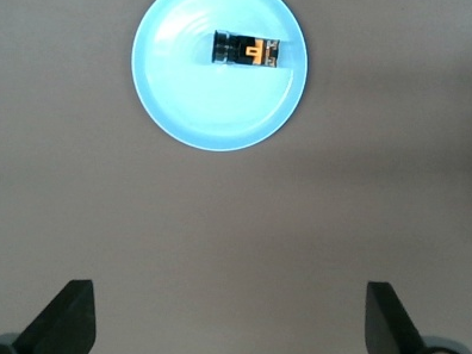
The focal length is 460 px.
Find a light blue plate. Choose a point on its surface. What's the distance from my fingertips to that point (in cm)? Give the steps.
Where the fingertips would meet: pixel (229, 307), depth ≈ 16.4 cm
Light blue plate: pixel (213, 106), depth ≈ 51.1 cm
Forward = object depth - fingertip depth = 51.1 - 16.4 = 34.7 cm
Right of the fingertips ≈ -3.9 cm
Down from the fingertips ≈ -9.1 cm
Total distance = √(forward² + right² + down²) = √(34.7² + (-3.9)² + (-9.1)²) = 36.1 cm
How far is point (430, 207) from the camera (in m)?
0.537
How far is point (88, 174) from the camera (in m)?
0.529
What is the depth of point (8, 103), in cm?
51.4
